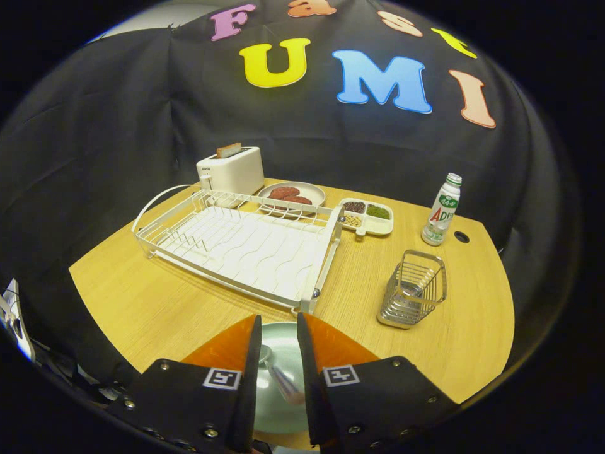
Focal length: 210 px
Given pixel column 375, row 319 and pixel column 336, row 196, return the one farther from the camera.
pixel column 336, row 196
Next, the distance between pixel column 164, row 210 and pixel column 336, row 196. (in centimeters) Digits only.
55.5
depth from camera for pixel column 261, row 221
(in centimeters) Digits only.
49.0
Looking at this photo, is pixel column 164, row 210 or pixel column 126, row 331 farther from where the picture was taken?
pixel column 164, row 210
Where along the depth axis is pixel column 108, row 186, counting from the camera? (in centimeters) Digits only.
52.0
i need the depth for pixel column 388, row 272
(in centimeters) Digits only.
36.8
